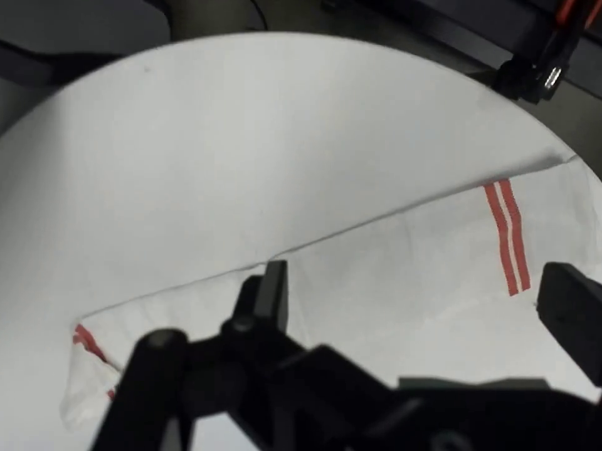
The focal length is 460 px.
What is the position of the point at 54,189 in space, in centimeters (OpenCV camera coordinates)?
(-27.0, -4.0, 52.3)

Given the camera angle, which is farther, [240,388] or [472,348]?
[472,348]

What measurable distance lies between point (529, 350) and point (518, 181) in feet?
0.675

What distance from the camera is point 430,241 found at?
0.492 meters

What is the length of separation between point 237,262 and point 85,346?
0.754 ft

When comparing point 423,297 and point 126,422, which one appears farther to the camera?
point 423,297

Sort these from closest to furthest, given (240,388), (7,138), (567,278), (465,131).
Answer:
(240,388) < (567,278) < (465,131) < (7,138)

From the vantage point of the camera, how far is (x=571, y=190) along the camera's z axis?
1.501 ft

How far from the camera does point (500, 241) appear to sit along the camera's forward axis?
0.484m

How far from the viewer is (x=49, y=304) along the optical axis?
574mm

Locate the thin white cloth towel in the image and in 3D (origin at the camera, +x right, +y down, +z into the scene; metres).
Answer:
(363, 282), at (0.071, 0.065, 0.517)

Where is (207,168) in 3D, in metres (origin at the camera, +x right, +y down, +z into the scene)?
(-0.099, -0.061, 0.497)

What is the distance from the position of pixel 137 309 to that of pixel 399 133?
367 mm

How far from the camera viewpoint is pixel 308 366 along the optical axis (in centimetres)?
9.3

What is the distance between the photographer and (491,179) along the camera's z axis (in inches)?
18.39

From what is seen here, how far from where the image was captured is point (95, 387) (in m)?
0.608

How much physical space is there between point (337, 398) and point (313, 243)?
0.426 m

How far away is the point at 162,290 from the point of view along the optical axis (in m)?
0.551
